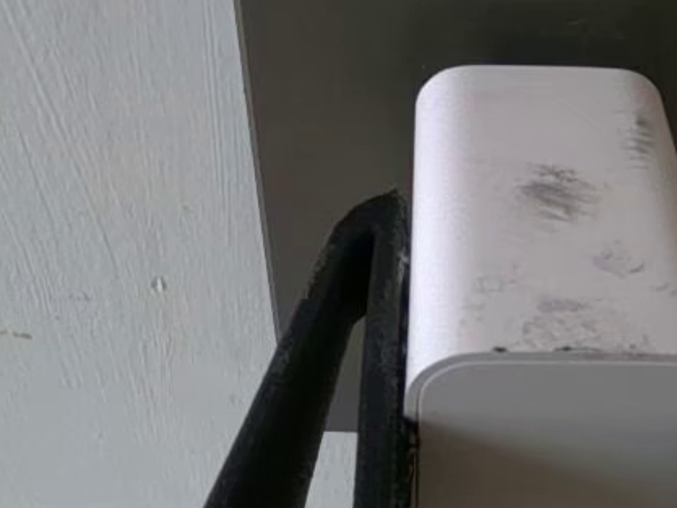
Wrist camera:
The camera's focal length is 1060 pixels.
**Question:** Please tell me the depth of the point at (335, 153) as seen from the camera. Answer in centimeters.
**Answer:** 13.2 cm.

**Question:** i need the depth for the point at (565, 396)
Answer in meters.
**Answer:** 0.090 m.

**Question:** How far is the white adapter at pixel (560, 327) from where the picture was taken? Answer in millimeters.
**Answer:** 90 mm.

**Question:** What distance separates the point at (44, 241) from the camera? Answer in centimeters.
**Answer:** 16.2 cm.

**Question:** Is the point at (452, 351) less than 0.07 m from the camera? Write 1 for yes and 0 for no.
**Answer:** 0

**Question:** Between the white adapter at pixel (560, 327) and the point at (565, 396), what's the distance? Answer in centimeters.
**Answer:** 0.6 cm.

